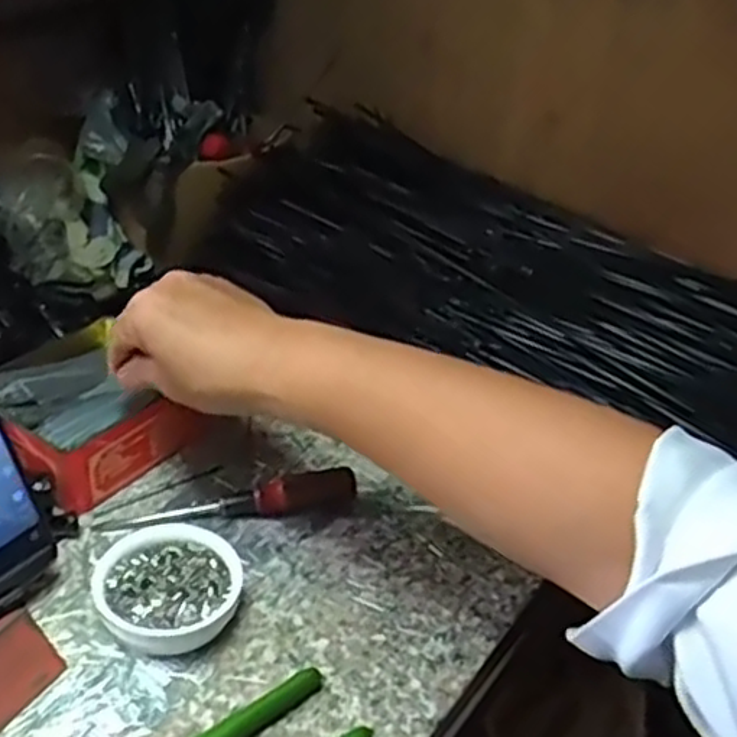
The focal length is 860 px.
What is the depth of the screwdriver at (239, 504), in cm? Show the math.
Opposite edges: (93, 531), (356, 481)
Real span across the line of sight: about 15.7 cm
Apparent span = sqrt((356 - 93)^2 + (531 - 481)^2) = 268 px
Depth = focal length * real span / apparent span = 860 * 15.7 / 268 = 50.4 cm
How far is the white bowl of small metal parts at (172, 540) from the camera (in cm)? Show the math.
Opposite edges: (89, 585), (243, 585)
Real span across the line of sight: about 7.9 cm
Apparent span = 243 - 89 = 154 px
Depth = focal length * real span / apparent span = 860 * 7.9 / 154 = 44.1 cm
